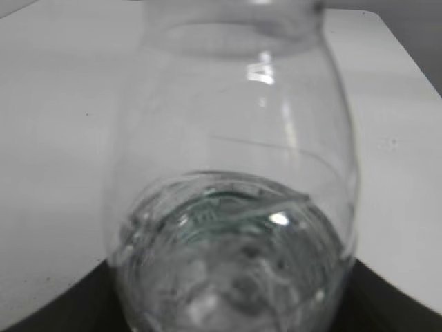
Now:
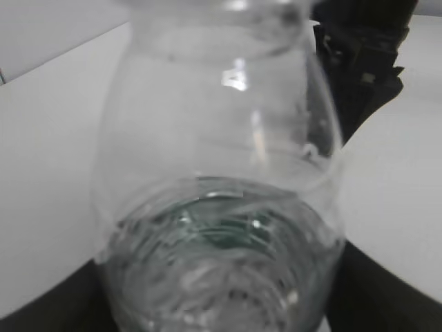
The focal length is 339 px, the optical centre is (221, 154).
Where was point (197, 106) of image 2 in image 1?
[78, 108]
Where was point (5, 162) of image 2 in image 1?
out of view
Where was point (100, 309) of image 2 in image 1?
on the gripper
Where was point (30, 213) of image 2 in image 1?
out of view
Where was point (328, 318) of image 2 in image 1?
on the gripper
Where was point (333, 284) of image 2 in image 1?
on the gripper
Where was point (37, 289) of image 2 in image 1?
out of view
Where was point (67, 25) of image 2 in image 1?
out of view
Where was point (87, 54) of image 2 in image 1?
out of view
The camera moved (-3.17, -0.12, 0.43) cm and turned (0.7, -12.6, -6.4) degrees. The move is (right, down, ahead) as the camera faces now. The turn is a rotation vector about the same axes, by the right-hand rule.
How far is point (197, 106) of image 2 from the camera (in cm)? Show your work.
In image 1: (78, 108)
Lens distortion: small
With the camera's turn undone = (78, 108) rotated by (-0.7, 12.6, 6.4) degrees = (165, 104)
Shift in x = 165 - 197 = -32 px
Pixels from centre = 165 - 221 = -56 px
Depth = (focal length · move right - pixels from centre · move ahead) / shift = (339 · (-3.17) - (-56) · 0.43) / (-32) = (-1074.63 - (-24.08)) / (-32) = -1050.55 / (-32) = 32.8 cm
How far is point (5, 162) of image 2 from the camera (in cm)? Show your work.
In image 1: out of view, so can't triangulate
Estimated depth ≈ 27.5 cm
